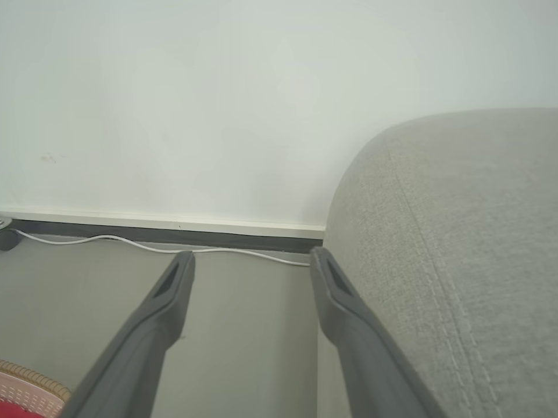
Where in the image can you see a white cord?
(106, 236)

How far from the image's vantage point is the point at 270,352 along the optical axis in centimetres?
46.4

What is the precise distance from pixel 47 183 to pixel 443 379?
792 mm

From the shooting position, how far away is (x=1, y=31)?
41.6 cm

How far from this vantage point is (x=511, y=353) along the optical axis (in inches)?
4.26

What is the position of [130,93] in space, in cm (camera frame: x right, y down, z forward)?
(-25.4, -19.9, 47.3)

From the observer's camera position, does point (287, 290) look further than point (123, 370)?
Yes

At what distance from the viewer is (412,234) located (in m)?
0.181

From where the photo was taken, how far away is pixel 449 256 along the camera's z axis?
6.09 inches

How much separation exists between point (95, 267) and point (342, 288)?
0.692 m

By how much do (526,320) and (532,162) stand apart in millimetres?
122

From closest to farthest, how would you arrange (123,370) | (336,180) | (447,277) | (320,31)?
(123,370) < (447,277) < (320,31) < (336,180)

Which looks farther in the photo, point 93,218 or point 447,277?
point 93,218

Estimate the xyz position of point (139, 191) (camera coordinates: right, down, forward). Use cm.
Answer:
(-30.7, -4.0, 60.2)

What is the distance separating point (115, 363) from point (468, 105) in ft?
1.757

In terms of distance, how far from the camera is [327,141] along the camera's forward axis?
505 millimetres

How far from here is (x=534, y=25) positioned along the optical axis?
38.3 centimetres

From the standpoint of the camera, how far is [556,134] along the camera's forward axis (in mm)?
225

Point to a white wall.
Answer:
(225,87)
